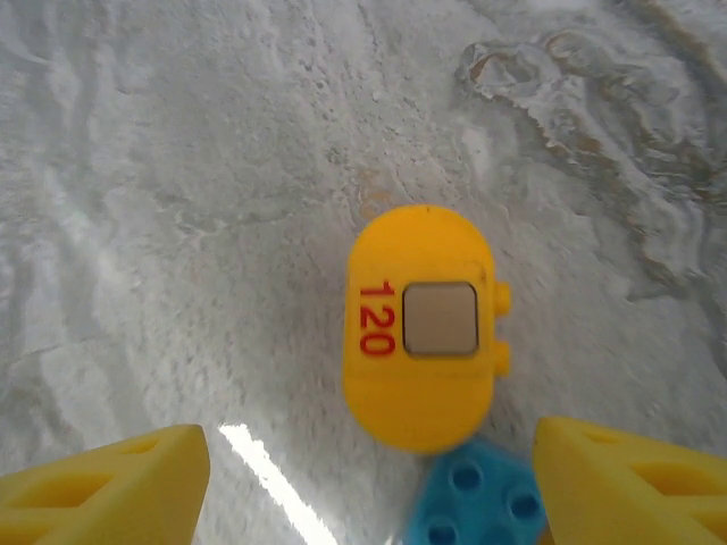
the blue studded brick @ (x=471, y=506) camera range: 4.6 inches
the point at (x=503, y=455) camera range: 4.8 inches
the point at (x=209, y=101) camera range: 6.4 inches
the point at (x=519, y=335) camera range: 5.5 inches
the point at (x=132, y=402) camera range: 6.0 inches
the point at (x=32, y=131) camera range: 6.7 inches
